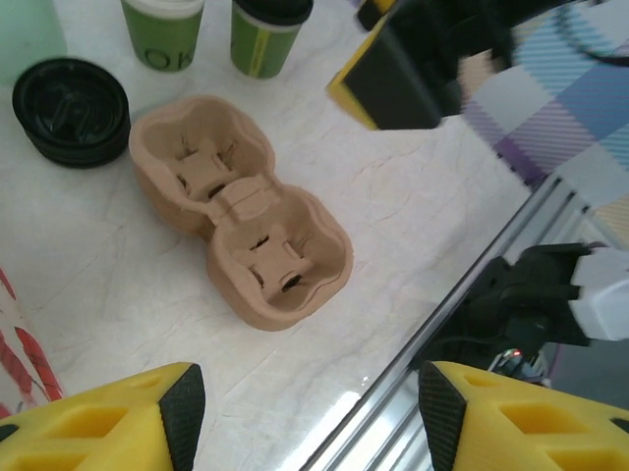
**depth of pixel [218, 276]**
Approximately 0.31m.

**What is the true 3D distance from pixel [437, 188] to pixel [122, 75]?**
Around 0.41m.

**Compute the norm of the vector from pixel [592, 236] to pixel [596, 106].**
I'd say 0.19m.

